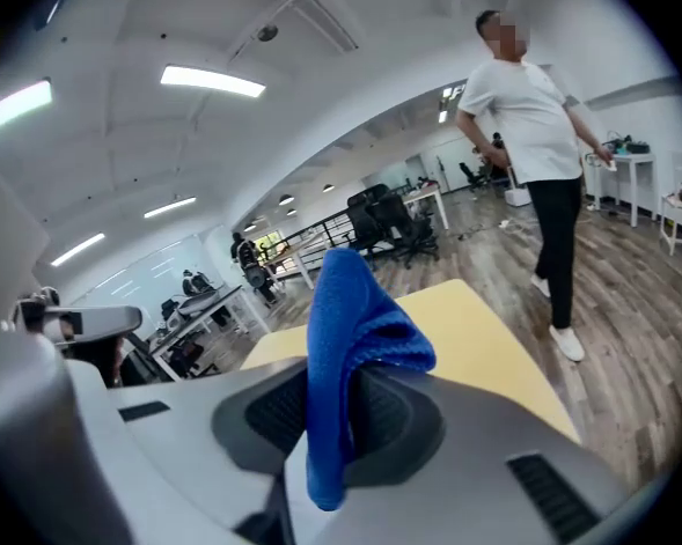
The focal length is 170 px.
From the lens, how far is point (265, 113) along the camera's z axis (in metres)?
2.606

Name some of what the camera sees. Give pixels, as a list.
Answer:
- blue cloth (350, 319)

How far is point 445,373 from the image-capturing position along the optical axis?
20.6 cm

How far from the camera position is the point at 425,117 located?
3.147 metres

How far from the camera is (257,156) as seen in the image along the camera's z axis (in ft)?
10.575

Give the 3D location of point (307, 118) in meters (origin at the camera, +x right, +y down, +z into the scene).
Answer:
(-0.571, -2.717, 2.453)

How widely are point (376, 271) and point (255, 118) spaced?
395.4 cm

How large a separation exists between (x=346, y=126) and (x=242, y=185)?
3024 millimetres

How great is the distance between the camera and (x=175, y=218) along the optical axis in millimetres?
3497

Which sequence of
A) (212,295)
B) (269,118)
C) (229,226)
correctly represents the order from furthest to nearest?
(229,226) → (269,118) → (212,295)

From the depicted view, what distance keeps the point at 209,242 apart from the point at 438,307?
5828 millimetres

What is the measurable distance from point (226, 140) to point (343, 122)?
275.2cm

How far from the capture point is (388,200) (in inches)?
67.73

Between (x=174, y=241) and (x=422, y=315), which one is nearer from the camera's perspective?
(x=422, y=315)

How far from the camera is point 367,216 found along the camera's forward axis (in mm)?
2703

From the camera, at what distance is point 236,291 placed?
1807mm

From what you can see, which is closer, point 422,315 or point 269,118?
point 422,315

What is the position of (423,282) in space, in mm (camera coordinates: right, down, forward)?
(855, 109, 1731)
